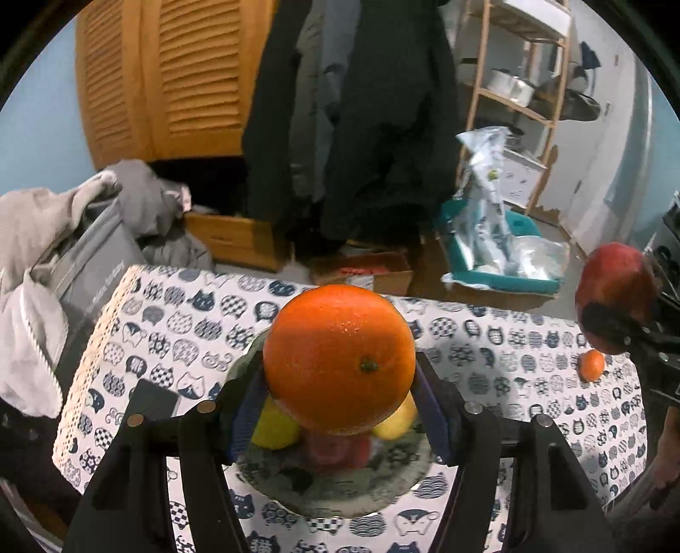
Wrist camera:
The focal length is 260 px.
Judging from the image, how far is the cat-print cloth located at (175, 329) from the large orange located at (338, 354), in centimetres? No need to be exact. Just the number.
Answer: 34
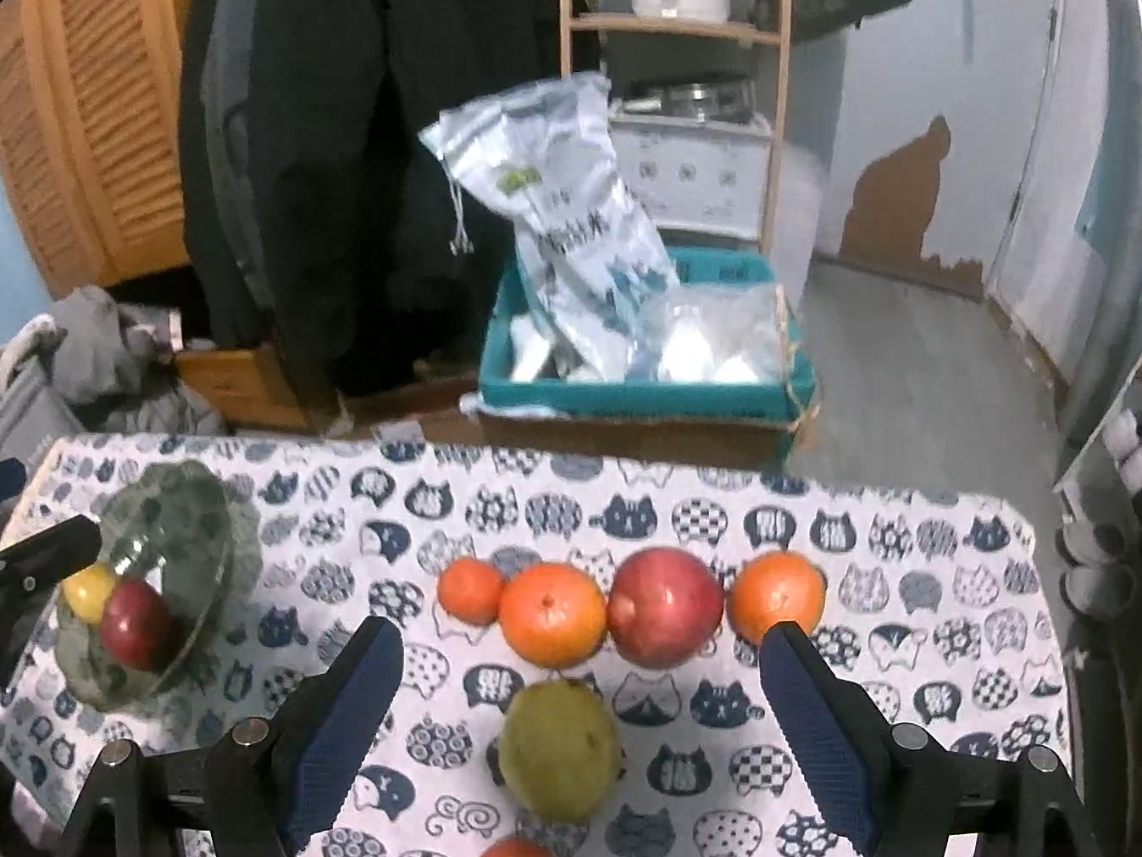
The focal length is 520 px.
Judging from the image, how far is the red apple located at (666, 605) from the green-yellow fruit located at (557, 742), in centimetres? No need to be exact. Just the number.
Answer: 10
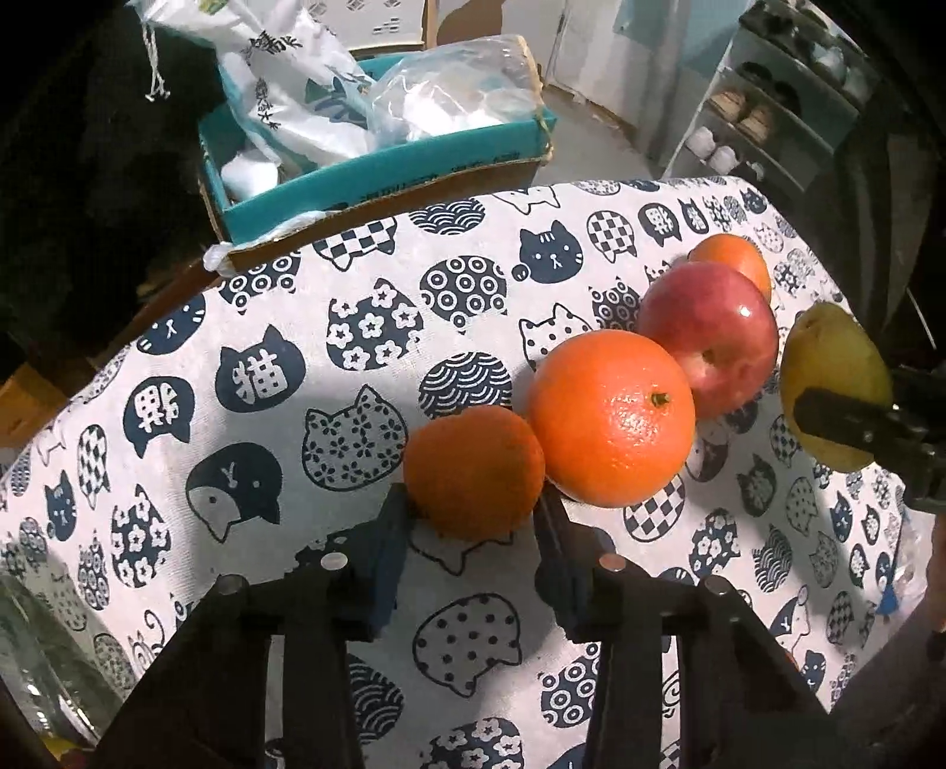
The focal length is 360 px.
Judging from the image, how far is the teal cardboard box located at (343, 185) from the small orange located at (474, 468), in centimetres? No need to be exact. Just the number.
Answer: 25
